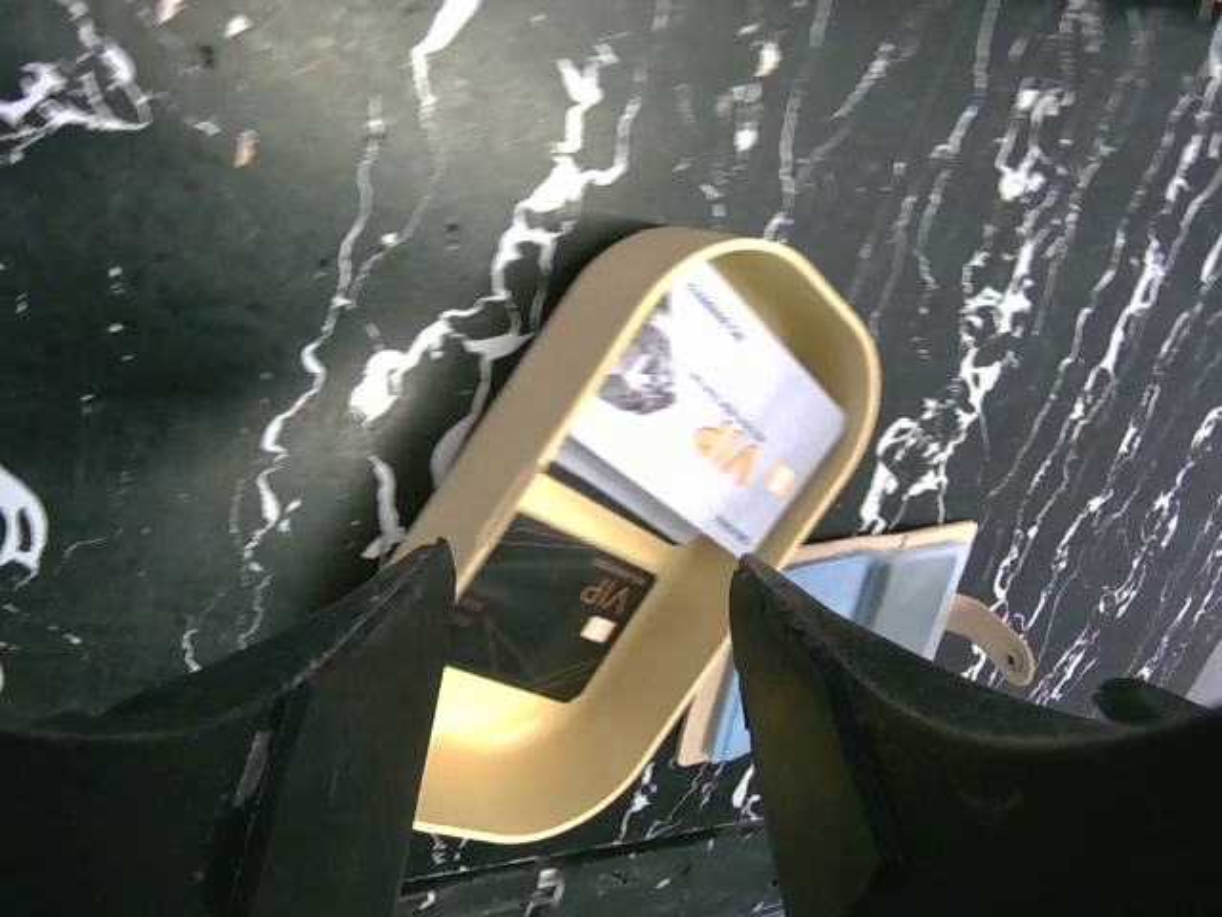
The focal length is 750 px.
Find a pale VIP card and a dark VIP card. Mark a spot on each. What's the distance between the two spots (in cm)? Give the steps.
Pale VIP card: at (711, 419), depth ≈ 21.0 cm
Dark VIP card: at (548, 602), depth ≈ 24.4 cm
Offset across the image ≈ 7.5 cm
Depth offset = 24.4 - 21.0 = 3.4 cm
Distance = √(offset across the image² + depth offset²) = √(7.5² + 3.4²) = 8.2 cm
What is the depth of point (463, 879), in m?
0.29
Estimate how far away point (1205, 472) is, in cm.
48.1
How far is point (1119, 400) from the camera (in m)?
0.39
